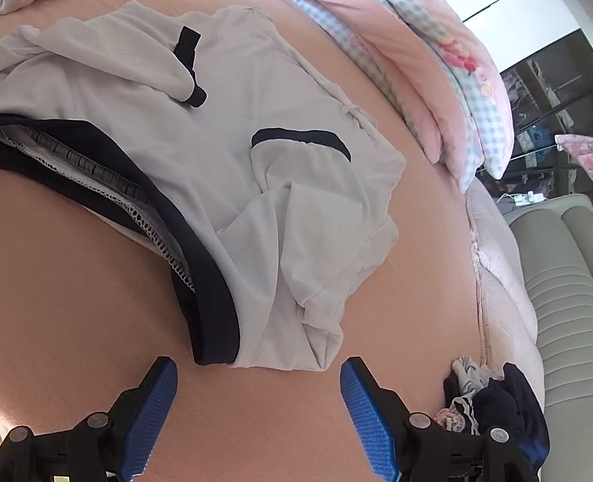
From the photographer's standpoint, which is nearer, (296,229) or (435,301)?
(296,229)

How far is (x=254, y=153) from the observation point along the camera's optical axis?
0.711 ft

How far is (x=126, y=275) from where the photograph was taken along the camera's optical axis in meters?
0.122

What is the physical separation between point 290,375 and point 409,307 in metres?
0.182

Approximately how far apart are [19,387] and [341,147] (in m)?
0.275

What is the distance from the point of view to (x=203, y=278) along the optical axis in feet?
0.394

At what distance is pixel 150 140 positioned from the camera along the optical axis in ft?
0.479

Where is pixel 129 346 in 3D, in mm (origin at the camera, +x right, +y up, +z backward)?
(-73, -45, -109)

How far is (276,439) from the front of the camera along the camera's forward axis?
0.135 meters

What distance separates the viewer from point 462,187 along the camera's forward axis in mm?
717

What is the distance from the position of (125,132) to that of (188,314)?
106mm

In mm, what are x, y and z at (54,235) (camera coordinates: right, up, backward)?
(-111, 7, -104)

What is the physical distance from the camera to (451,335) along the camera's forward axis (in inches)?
14.13

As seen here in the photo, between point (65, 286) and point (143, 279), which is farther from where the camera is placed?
point (143, 279)

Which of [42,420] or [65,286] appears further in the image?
[65,286]

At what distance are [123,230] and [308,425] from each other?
5.94 inches

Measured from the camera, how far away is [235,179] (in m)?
0.186

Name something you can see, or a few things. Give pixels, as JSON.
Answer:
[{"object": "grey-green ribbed sofa", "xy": [587, 333]}]
